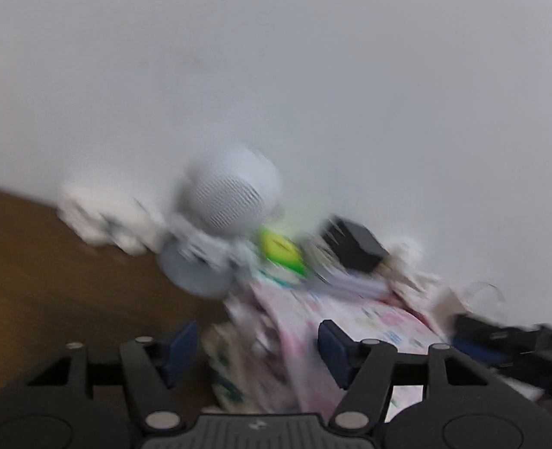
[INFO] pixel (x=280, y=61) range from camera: 27 centimeters.
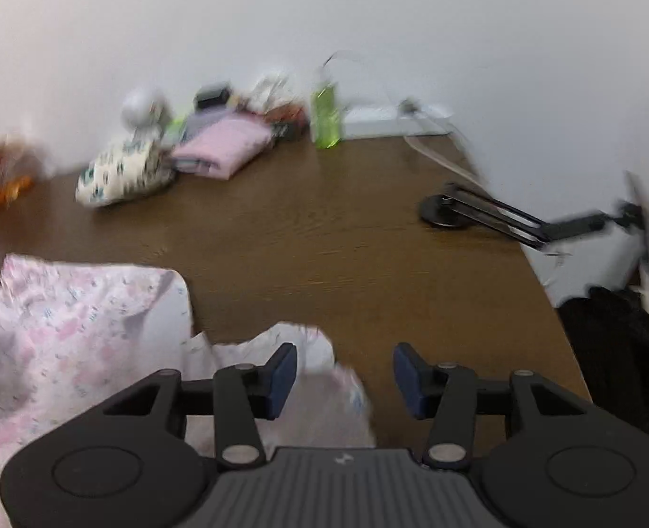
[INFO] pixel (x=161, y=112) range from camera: 59 centimeters.
